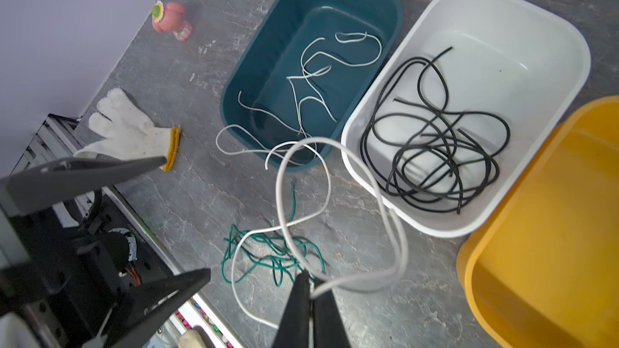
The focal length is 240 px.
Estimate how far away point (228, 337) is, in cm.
34.5
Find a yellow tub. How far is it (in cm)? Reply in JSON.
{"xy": [554, 265], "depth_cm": 26.4}
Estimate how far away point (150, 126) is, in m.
0.42
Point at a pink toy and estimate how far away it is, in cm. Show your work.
Location: (167, 14)
Edges: (167, 31), (179, 3)
Size in the image = √((179 − 167)² + (31 − 3)²) = 30 px
True size ≈ 4.8 cm
Depth = focal length × true size / size in the image = 240 × 4.8 / 30 = 38.4 cm
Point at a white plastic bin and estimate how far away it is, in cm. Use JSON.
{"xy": [513, 67], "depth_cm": 29.9}
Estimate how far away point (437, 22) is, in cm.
30.3
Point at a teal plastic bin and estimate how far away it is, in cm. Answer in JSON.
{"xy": [328, 1], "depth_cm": 36.1}
